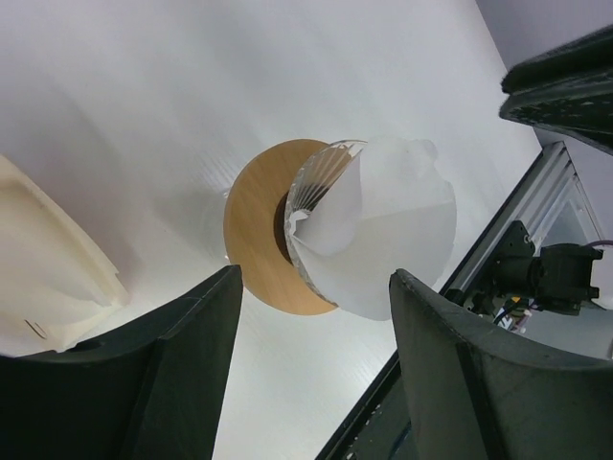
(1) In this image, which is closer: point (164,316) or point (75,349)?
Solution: point (75,349)
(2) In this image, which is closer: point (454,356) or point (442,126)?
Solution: point (454,356)
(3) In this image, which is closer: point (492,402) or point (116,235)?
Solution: point (492,402)
